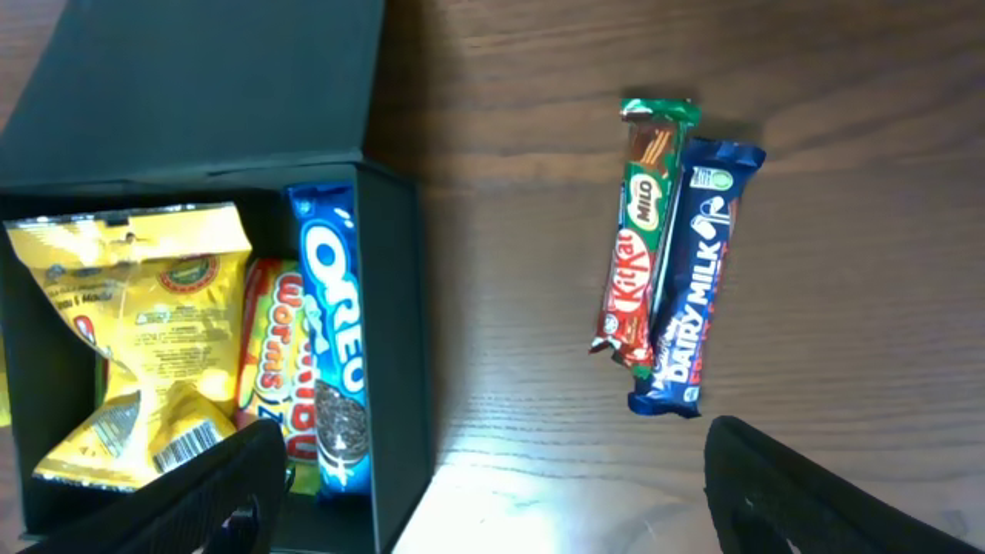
- Are my fingertips within 30 centimetres of the KitKat bar seen at <644, 231>?
Options: No | Yes
- Yes
- Should you shift left or right to be lined up with the Dairy Milk bar seen at <696, 277>?
Options: left | right
- right
- Distance from the jaw tips to the Dairy Milk bar seen at <696, 277> along the approach axis?
Options: 23 centimetres | 35 centimetres | 10 centimetres | 15 centimetres
- 15 centimetres
